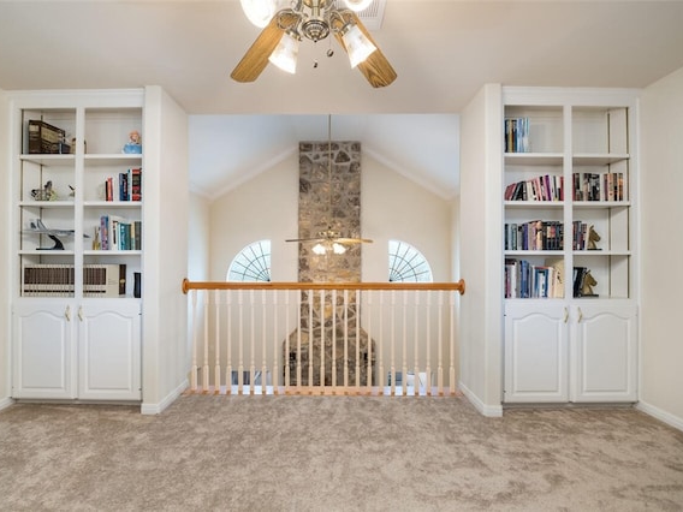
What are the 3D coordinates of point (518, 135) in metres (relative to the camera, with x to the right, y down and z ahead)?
(1.31, -0.90, 2.75)

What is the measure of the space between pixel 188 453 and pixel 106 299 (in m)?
1.31

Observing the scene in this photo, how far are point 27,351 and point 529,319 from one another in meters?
3.70

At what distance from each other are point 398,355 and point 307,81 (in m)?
5.35

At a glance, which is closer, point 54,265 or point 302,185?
point 54,265

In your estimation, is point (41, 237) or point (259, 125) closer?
point (41, 237)

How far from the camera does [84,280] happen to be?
8.77ft

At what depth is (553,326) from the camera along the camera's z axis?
2.72m

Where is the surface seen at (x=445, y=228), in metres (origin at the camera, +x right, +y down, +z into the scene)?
(1.92, -0.50, 6.83)

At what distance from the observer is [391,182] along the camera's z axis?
6809 millimetres

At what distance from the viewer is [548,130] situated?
9.65ft

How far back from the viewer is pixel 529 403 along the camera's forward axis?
272 centimetres

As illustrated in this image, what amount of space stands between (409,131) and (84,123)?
3810mm

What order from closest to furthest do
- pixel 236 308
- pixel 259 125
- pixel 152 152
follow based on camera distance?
pixel 152 152 → pixel 259 125 → pixel 236 308

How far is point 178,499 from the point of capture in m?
1.65

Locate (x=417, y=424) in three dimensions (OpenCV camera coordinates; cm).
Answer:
(51, 113, 247)

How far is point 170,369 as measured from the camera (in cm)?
277

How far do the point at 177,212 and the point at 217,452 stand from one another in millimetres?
1800

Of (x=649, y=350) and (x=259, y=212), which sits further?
(x=259, y=212)

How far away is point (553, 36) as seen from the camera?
2080 millimetres

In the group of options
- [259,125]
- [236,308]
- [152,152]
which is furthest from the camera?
[236,308]

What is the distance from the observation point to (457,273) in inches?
246

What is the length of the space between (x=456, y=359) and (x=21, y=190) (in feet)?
20.1
